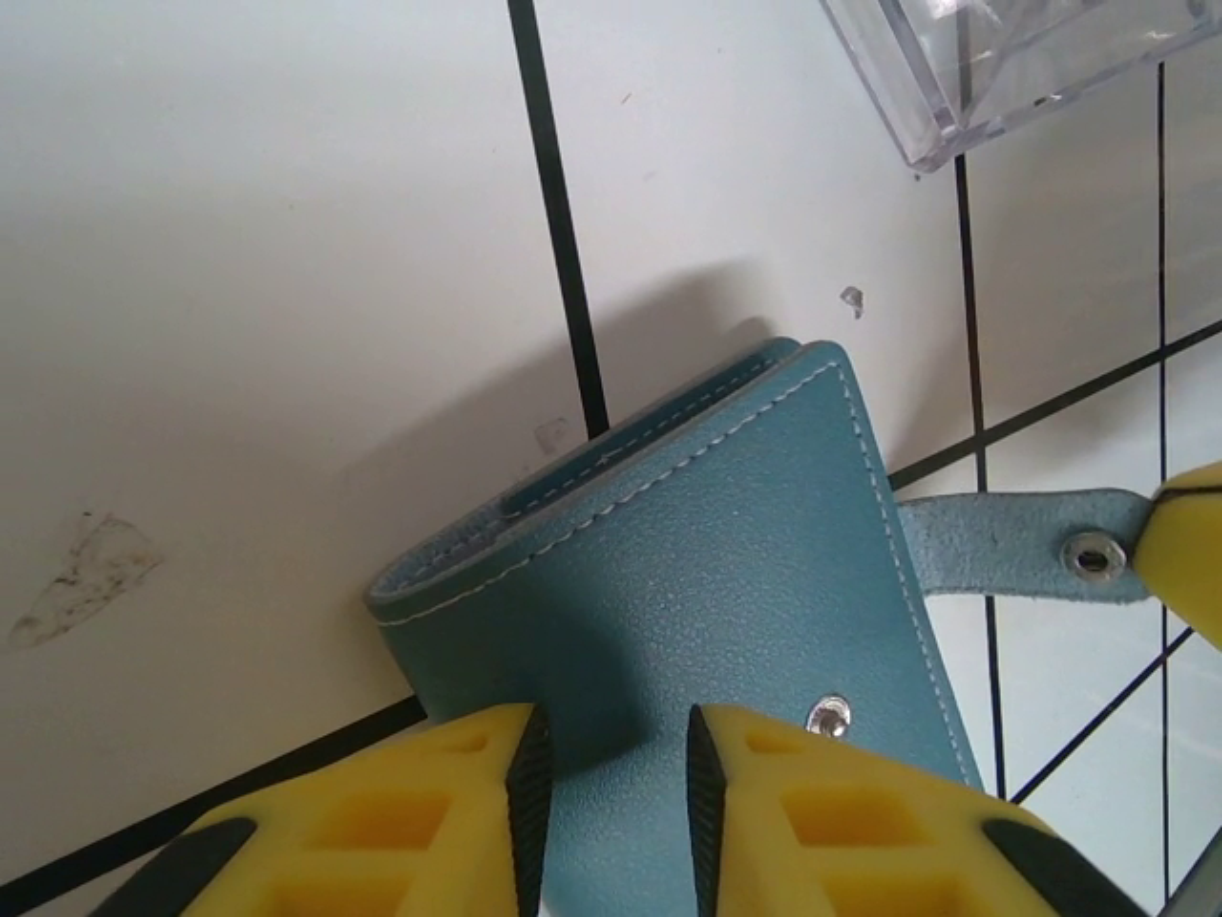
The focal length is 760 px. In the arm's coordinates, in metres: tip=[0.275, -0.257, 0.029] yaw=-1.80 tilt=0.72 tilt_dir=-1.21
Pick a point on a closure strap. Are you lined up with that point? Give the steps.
Closure strap: at (1003, 541)
Going straight down, the gripper lands at: (608, 731)
Gap right in the picture ≈ 0.078 m
Gap up in the picture ≈ 0.017 m
Picture right, in the arm's axes = (cos(yaw), sin(yaw)) = (cos(-1.80), sin(-1.80)) = (-0.227, -0.974)
Picture up, in the arm's axes = (-sin(yaw), cos(yaw)) = (0.974, -0.227)
Move = gap right · picture right + gap up · picture up = 0.078 · (-0.227, -0.974) + 0.017 · (0.974, -0.227) = (-0.001, -0.080) m
Target = tip + move = (0.275, -0.257) + (-0.001, -0.080) = (0.274, -0.337) m
Length of the move = √((-0.001)² + (-0.080)²) = 0.080 m
Lined up (within 0.02 m)? 0.080 ≥ 0.02, so no
